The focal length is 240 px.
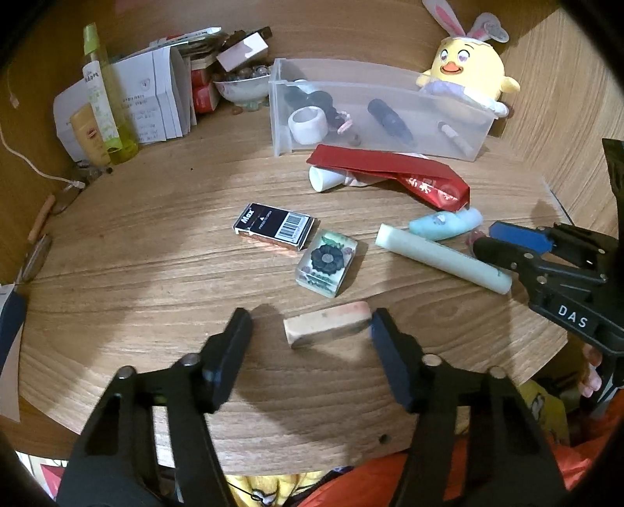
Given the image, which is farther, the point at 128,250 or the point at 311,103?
the point at 311,103

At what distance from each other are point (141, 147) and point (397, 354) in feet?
1.247

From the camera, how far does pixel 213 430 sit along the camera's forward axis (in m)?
0.088

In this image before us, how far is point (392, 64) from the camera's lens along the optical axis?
0.342 meters

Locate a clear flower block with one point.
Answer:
[328, 263]

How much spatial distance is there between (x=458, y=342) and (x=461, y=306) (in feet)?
0.084

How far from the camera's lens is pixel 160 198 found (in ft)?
0.618

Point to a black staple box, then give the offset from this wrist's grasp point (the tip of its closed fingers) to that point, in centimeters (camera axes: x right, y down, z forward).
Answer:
[275, 226], offset (-2.4, -5.2, 2.7)

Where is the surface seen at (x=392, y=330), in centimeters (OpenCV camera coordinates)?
(3.4, 3.3, 9.3)

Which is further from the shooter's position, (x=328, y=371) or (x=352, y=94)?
(x=352, y=94)

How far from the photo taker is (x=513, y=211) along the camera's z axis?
193 mm

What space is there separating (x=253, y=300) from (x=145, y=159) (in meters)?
0.252

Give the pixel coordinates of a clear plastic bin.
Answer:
(390, 117)

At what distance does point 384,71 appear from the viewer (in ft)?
0.896

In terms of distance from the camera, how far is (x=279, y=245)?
0.515 ft

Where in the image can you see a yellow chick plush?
[466, 72]

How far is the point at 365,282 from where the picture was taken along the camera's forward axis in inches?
5.60

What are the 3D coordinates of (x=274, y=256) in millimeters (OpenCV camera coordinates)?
(-24, 3, 152)

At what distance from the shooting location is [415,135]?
0.217 m

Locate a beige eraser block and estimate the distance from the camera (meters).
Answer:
(327, 323), 0.103 meters

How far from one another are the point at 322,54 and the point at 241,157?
0.951 feet

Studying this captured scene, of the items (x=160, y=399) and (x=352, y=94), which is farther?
(x=352, y=94)
